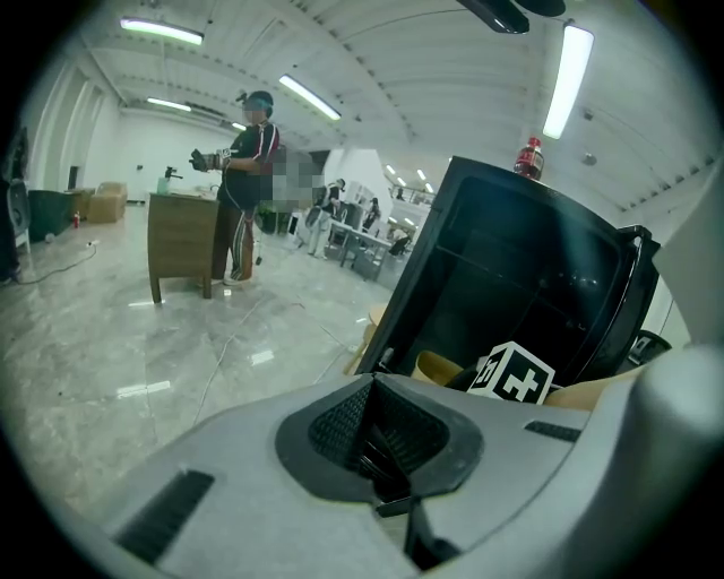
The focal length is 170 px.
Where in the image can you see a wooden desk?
[181,242]

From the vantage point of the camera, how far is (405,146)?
2.636m

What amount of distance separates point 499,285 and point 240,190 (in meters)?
1.648

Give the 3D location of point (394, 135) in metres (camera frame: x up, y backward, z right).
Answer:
(2.901, -2.555, 0.503)

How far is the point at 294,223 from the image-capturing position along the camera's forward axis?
3610 mm

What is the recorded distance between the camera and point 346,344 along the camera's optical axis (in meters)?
1.302

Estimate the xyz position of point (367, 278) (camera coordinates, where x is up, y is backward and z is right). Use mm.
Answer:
(189, -3177, -7)

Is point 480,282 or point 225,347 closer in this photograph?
point 480,282

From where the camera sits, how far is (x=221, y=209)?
1.026 meters

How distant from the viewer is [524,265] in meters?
0.401

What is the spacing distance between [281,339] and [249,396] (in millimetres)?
456

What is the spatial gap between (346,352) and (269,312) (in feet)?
2.279

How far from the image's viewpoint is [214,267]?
4.067ft

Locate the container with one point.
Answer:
(437, 368)

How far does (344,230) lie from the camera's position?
11.549 feet

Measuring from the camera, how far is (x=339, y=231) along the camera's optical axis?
3599 mm

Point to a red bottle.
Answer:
(527, 158)

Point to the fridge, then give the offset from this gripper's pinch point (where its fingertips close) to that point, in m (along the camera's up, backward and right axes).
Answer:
(508, 259), offset (0.143, -0.319, 0.419)

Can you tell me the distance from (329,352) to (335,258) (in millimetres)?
2750

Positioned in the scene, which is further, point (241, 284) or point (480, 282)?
point (241, 284)

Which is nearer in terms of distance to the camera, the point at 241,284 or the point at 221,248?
the point at 221,248
